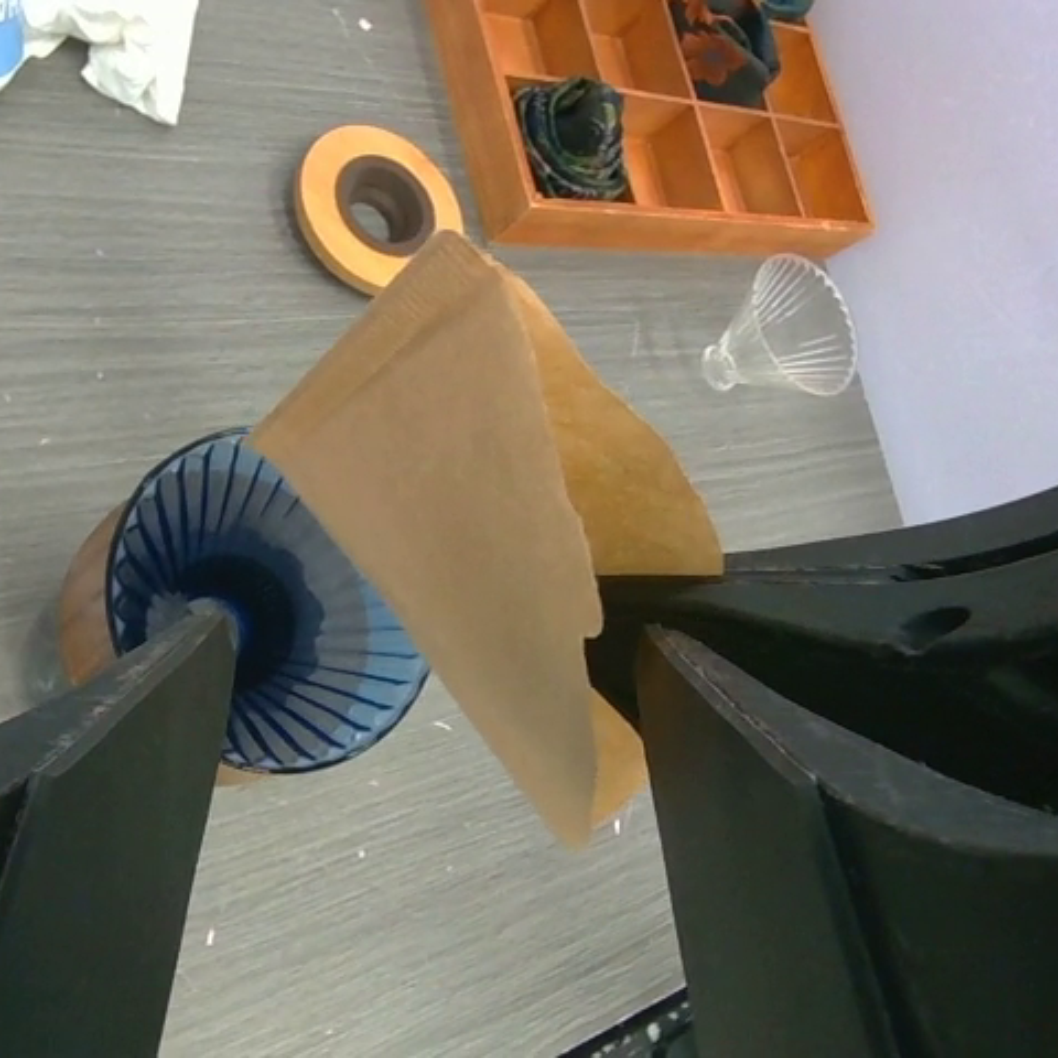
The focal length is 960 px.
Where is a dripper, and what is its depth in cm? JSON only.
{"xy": [281, 629], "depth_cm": 31.2}
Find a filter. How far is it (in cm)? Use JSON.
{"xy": [457, 474], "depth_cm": 14.4}
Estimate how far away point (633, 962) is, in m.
0.518
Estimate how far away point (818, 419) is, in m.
0.720
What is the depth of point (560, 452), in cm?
14.4
